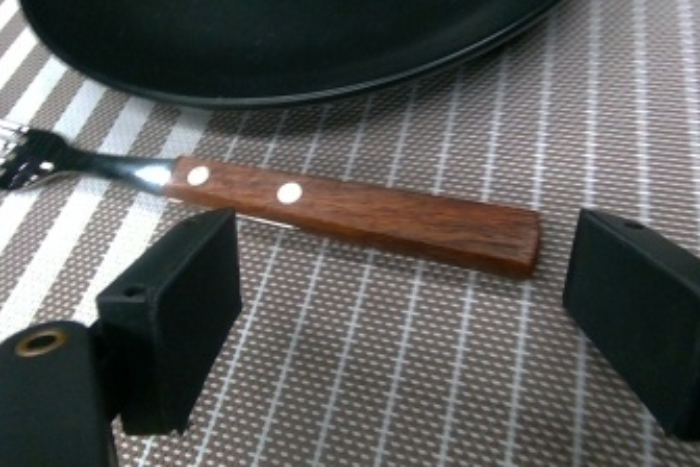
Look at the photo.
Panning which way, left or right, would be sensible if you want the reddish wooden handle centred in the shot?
Right.
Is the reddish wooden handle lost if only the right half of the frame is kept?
No.
